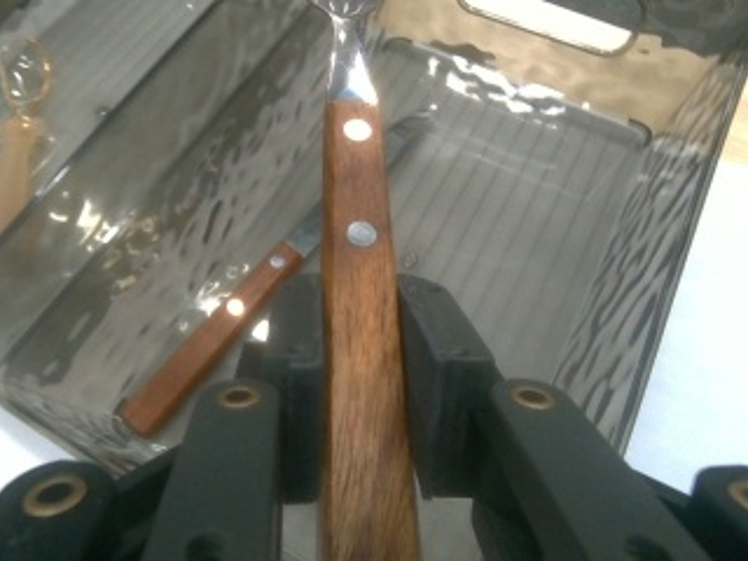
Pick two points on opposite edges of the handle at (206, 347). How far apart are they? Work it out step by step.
Physical size ≈ 9.8 cm
Edge pixels: (130, 427), (299, 252)
Size in the image = √((299 − 130)² + (427 − 252)²) = 243 px
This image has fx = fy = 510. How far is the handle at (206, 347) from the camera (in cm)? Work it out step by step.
Distance from the camera = focal length × physical size / size in the image = 510 × 9.8 / 243 = 20.6 cm
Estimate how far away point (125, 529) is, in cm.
6.1
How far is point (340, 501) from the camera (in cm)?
7.1
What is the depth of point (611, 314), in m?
0.18
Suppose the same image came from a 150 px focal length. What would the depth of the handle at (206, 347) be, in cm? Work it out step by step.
Distance from the camera = focal length × physical size / size in the image = 150 × 9.8 / 243 = 6.0 cm
